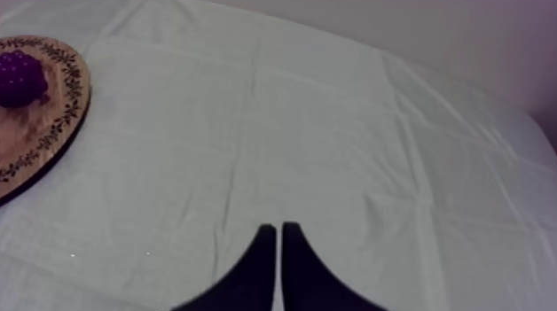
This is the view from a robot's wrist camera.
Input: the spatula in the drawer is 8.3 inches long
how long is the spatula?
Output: 8.3 inches
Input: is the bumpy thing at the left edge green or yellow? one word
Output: purple
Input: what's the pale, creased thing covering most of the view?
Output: a white cloth
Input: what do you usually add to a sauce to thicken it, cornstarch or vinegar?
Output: cornstarch
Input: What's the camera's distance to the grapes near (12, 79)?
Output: I'd say 29.7 cm.
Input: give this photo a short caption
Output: gripper above a mostly empty surface
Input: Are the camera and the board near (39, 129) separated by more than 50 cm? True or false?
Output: false
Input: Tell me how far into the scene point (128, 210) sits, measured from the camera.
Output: Approximately 28.1 cm.
